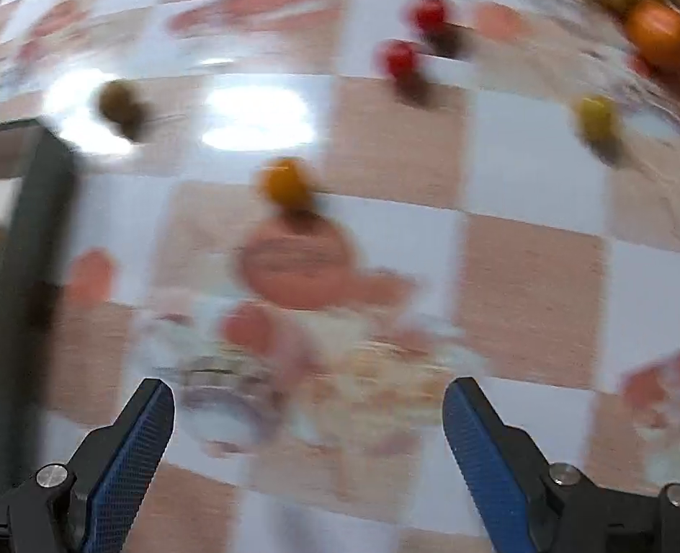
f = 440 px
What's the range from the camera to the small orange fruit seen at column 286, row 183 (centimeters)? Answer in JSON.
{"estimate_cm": 17.3}

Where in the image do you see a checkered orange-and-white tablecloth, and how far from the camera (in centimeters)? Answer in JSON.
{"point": [534, 284], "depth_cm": 16.6}

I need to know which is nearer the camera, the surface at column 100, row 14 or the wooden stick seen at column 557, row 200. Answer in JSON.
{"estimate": null}

